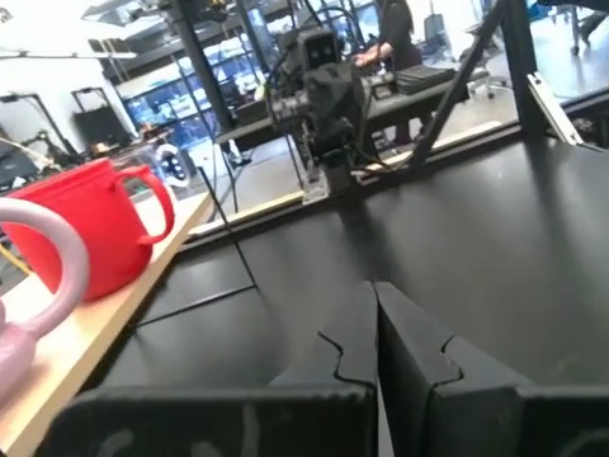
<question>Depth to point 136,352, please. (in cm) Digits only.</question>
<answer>55.1</answer>
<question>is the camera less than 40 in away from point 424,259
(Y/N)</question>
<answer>Y</answer>
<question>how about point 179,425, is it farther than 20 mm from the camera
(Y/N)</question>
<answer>Y</answer>
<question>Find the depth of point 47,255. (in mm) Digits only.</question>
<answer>292</answer>
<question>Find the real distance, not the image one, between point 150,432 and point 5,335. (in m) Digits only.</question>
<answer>0.247</answer>
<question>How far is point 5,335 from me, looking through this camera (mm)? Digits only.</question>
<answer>232</answer>
